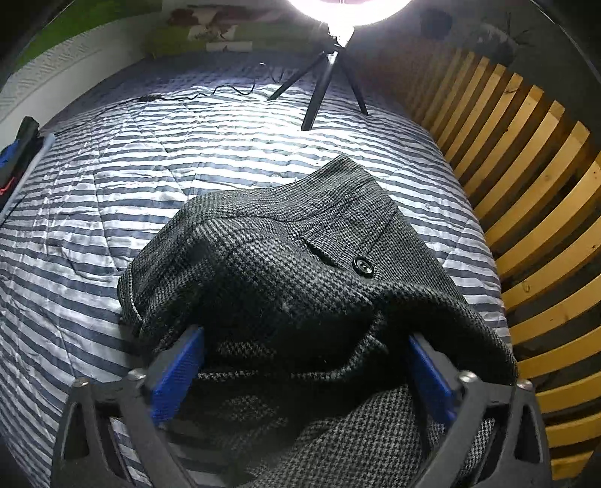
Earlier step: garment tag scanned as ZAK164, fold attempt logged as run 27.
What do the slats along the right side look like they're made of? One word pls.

Wood

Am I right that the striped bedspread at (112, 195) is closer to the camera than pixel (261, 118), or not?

Yep

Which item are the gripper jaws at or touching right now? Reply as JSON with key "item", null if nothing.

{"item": "dark grey woven garment"}

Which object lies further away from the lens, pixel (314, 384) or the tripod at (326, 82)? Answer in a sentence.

My answer is the tripod at (326, 82).

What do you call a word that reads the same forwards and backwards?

A palindrome

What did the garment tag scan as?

The garment tag scanned as ZAK164.

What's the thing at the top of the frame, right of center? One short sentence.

It's a lit lamp on a small black tripod.

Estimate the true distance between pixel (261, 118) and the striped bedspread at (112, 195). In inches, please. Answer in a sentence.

It's about 10.2in.

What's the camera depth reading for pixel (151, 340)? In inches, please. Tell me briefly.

Somewhere near 4.2in.

